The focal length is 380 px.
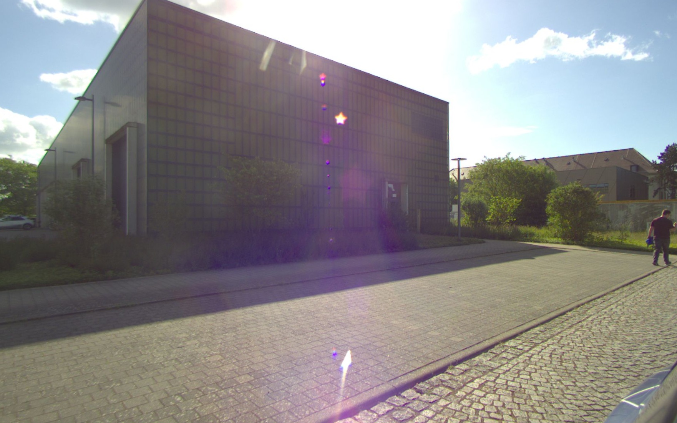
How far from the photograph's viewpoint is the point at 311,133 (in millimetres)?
21477

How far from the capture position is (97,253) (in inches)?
372

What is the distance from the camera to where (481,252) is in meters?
14.4

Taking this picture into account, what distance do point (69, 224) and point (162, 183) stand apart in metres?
6.10

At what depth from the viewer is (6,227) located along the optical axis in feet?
136

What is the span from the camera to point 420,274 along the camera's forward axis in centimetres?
947

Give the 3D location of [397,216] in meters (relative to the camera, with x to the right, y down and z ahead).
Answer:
(3.30, 0.27, 21.34)

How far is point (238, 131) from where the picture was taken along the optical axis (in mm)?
18442

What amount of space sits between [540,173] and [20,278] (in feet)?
131

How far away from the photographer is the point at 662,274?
10426mm

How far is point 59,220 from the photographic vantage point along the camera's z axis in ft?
32.5

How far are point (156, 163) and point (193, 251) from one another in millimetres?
7525

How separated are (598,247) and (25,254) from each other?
71.6ft

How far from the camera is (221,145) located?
58.6ft

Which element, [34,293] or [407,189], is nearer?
[34,293]

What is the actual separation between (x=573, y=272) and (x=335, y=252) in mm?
6925

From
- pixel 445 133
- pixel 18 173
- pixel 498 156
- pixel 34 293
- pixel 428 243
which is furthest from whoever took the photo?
pixel 18 173

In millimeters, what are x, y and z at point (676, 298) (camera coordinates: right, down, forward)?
(6199, 1543, 7196)

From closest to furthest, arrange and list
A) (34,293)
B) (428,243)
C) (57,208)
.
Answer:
(34,293) → (57,208) → (428,243)

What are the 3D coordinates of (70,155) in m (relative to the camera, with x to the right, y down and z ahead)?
(-23.13, -4.65, 32.27)

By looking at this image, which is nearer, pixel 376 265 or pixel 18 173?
pixel 376 265

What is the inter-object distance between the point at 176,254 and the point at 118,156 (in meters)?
13.6
